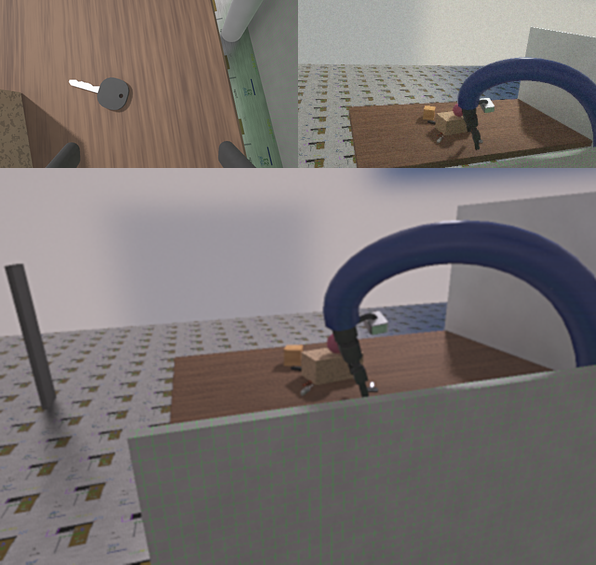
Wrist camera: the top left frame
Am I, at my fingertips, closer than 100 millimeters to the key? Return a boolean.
True

